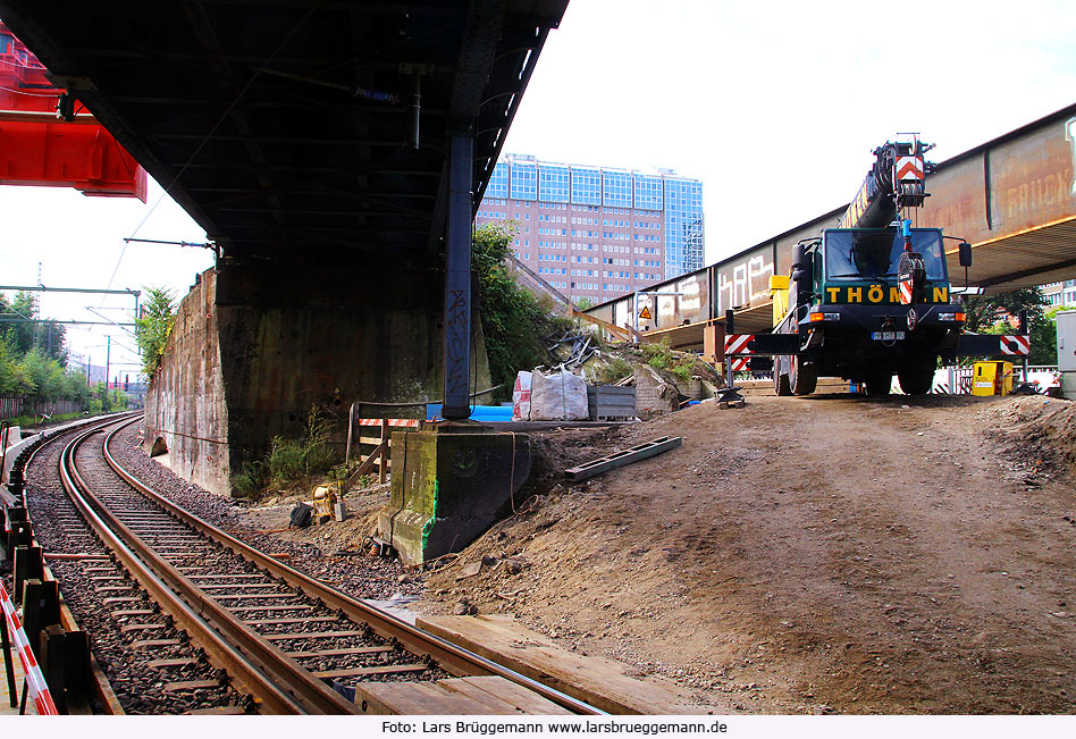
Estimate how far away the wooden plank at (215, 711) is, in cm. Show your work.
Edge pixels: (186, 711), (244, 711)
Real size ≈ 34.4 cm
Size in pixels = 244 - 186 = 58 px
Focal length ≈ 760 px
Depth = focal length · real size / size in pixels = 760 · 34.4 / 58 = 450.8 cm
